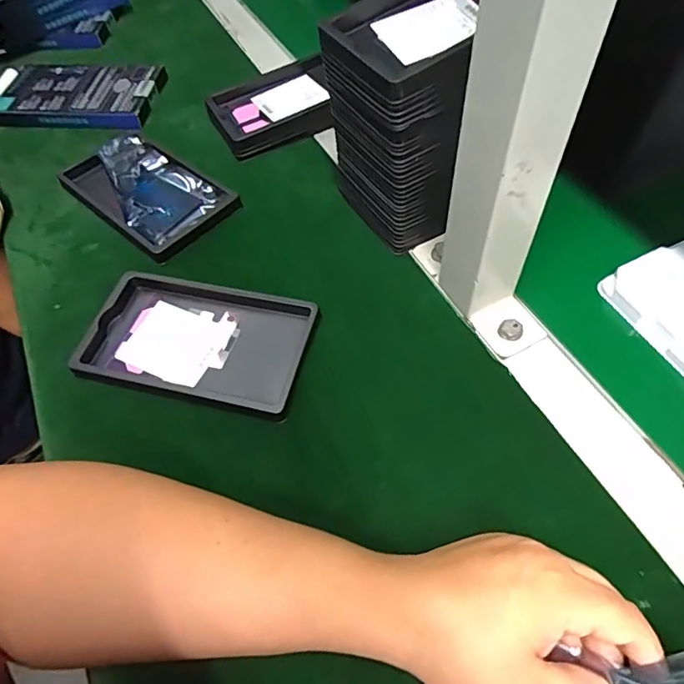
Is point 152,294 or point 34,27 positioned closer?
point 152,294

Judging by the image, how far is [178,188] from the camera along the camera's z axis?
1.497ft

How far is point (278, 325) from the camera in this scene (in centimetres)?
36.0

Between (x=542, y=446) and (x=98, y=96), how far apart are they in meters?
0.55

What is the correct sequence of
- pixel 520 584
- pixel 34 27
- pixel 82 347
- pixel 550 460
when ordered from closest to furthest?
pixel 520 584 < pixel 550 460 < pixel 82 347 < pixel 34 27

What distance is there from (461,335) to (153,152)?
1.126 ft

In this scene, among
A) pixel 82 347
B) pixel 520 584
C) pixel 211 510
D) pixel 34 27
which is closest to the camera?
pixel 520 584

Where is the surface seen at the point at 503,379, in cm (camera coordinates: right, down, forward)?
(10.9, 2.5, 33.5)

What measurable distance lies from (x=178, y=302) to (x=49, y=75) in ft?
1.22

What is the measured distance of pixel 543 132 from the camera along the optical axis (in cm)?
24.4

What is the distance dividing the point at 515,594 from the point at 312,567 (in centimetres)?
8.8

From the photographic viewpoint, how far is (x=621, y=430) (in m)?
0.31

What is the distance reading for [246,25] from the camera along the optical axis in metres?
0.63

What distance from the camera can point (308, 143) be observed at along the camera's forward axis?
0.49m

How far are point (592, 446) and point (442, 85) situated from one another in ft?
0.78

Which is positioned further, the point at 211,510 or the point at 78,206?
the point at 78,206

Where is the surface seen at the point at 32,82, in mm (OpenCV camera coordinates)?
(-344, -289, 553)

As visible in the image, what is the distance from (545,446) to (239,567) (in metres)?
0.20

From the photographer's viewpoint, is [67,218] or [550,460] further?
[67,218]

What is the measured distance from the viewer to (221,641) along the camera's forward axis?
0.725ft

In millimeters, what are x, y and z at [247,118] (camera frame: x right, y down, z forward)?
(-96, -227, 507)

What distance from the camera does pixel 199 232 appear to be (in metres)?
0.42

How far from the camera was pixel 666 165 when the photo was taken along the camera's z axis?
1.392 ft
